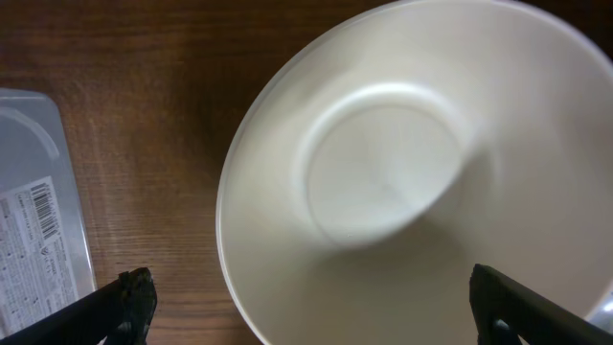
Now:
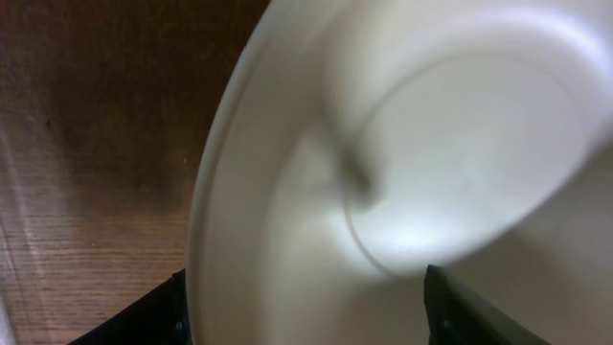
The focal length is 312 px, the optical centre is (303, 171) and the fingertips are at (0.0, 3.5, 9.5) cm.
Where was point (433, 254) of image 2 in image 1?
[368, 233]
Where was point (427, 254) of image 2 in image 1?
[363, 233]
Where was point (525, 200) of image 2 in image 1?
[426, 195]
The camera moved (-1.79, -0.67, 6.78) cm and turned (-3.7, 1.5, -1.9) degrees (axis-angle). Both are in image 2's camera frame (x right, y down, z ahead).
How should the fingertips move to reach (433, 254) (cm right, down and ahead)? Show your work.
Same point in image 1: (368, 233)
Lens distortion: small
Without the rotation = (368, 233) rotated by (3.7, -1.5, 1.9) degrees = (357, 214)
Parallax in x = 357 - 433 = -76 px
Pixels from centre = 357 - 303 = 54 px
Depth = (focal length · move right - pixels from centre · move ahead) / parallax = (312 · (-1.79) - 54 · 6.78) / (-76) = (-558.48 - 366.12) / (-76) = -924.6 / (-76) = 12.2 cm
Right of the camera = (x - centre x) · depth / focal length = (433 - 303) · 12.2 / 312 = 5.1 cm
Down from the camera = (y - centre y) · depth / focal length = (254 - 171) · 12.2 / 312 = 3.2 cm
Offset = (right, down, depth) - fingertips = (5.1, 3.2, 12.2) - (0.0, 3.5, 9.5) = (5.1, -0.3, 2.7) cm
Between the fingers? no
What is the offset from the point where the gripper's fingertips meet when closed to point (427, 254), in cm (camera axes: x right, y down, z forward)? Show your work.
Same point in image 1: (363, 233)
Lens distortion: small
Without the rotation = (363, 233) rotated by (3.7, -1.5, 1.9) degrees = (352, 214)
Parallax in x = 352 - 427 = -75 px
Pixels from centre = 352 - 303 = 49 px
Depth = (focal length · move right - pixels from centre · move ahead) / parallax = (312 · (-1.79) - 49 · 6.78) / (-75) = (-558.48 - 332.22) / (-75) = -890.7 / (-75) = 11.9 cm
Right of the camera = (x - centre x) · depth / focal length = (427 - 303) · 11.9 / 312 = 4.7 cm
Down from the camera = (y - centre y) · depth / focal length = (254 - 171) · 11.9 / 312 = 3.2 cm
Offset = (right, down, depth) - fingertips = (4.7, 3.2, 11.9) - (0.0, 3.5, 9.5) = (4.7, -0.3, 2.4) cm
Between the fingers? no
